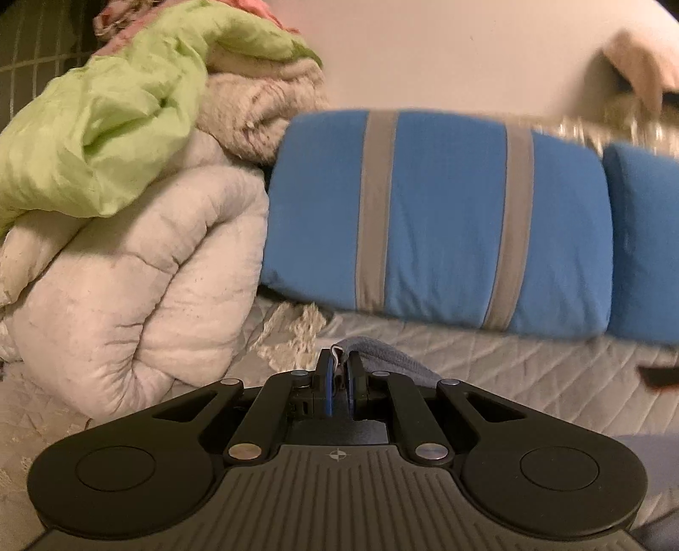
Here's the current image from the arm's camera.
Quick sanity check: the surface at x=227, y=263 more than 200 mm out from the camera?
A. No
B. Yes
B.
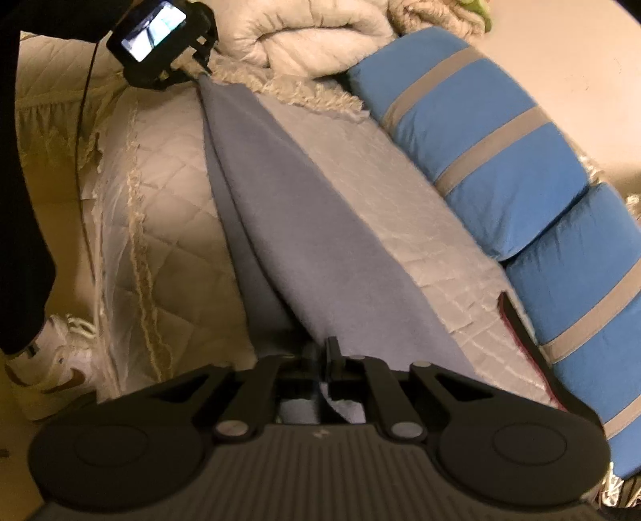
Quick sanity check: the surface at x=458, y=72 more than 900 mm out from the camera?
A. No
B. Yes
A.
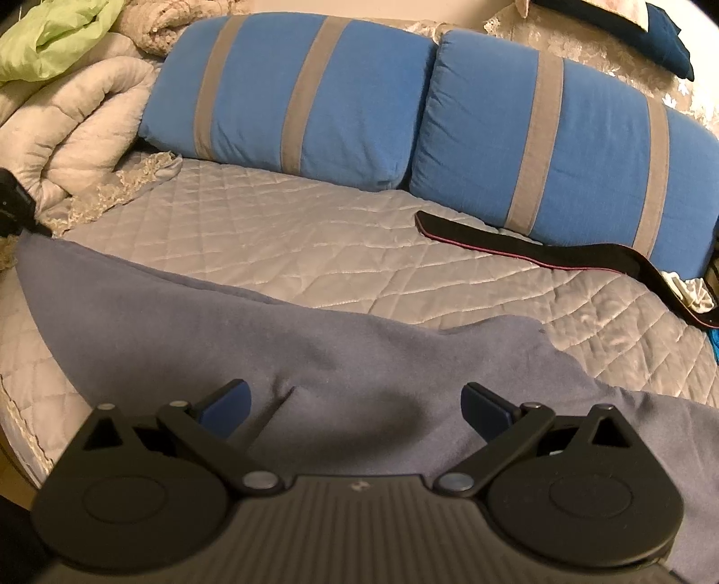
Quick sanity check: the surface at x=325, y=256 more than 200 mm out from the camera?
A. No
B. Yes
B.
